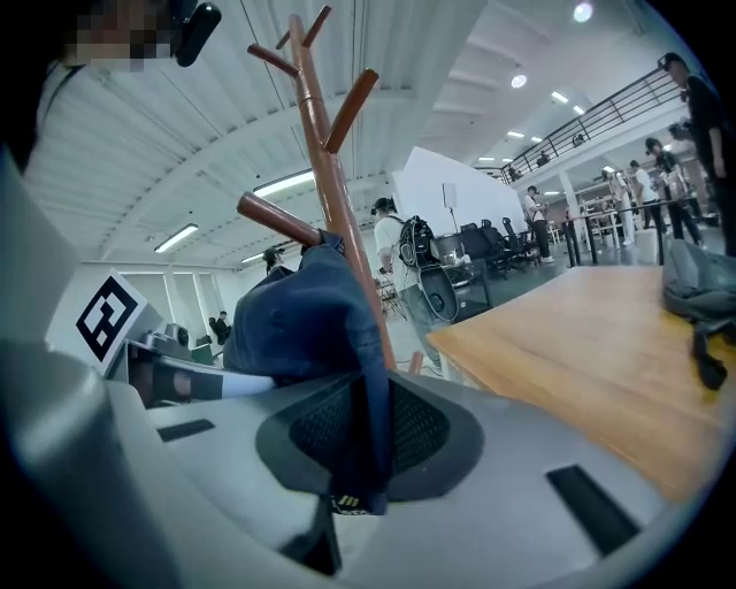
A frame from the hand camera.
between the point at [375, 144] and the peg at pixel [276, 216] which is further from camera
Answer in a sentence. Not visible? Then just say n/a. -> Of the two, the point at [375, 144] and the peg at pixel [276, 216], the farther is the point at [375, 144].
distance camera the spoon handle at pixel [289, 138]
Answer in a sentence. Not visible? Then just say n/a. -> n/a
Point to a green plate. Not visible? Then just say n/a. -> n/a
